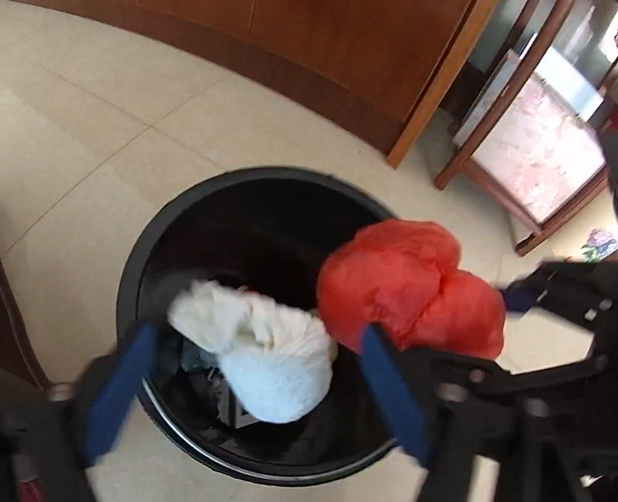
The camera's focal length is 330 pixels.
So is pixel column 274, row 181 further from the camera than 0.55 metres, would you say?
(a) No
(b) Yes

a

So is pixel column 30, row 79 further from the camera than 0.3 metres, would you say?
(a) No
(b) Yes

b

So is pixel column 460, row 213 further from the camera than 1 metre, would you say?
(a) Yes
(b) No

b

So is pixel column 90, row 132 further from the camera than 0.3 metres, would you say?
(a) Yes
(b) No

a

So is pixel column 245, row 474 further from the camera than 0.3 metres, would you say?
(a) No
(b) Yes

a

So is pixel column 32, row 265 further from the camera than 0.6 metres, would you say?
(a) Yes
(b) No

b

